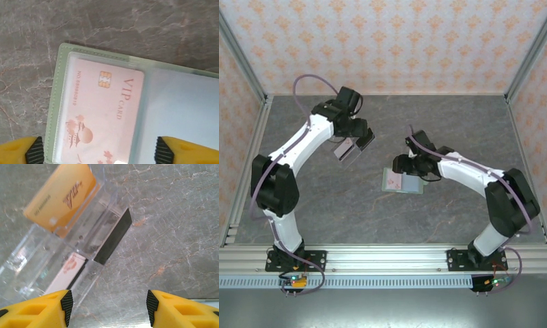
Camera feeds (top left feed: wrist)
the sage-green card holder @ (207, 111) side relative to gripper (left/right): right
remaining end effector advance to the pink VIP credit card @ (99, 122) (inches): 2.3
forward gap from the gripper tips along the gripper's axis to the sage-green card holder @ (207, 111) (inches): 1.6
